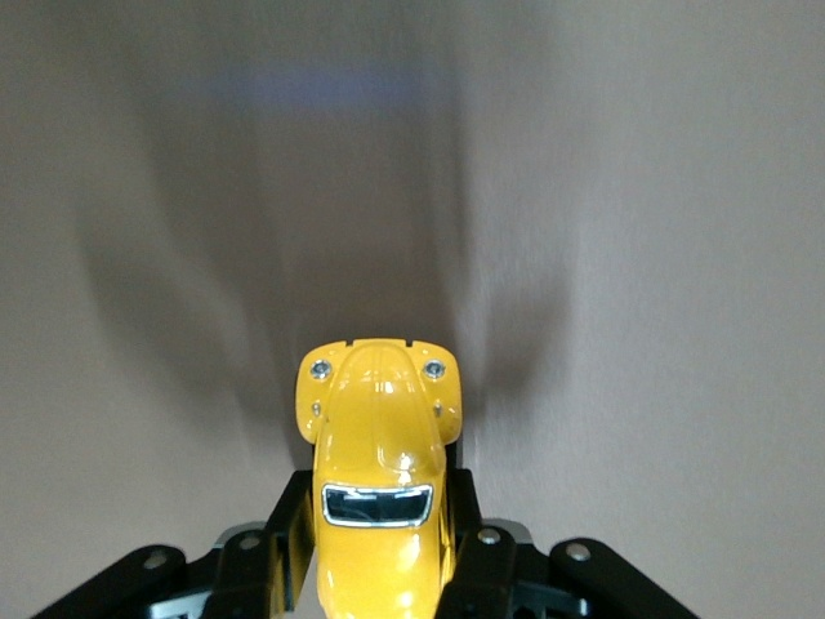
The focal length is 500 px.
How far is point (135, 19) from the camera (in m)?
0.126
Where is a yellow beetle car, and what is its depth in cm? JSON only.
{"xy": [377, 400], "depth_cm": 12.5}
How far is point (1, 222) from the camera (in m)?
0.140
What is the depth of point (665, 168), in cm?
13.0
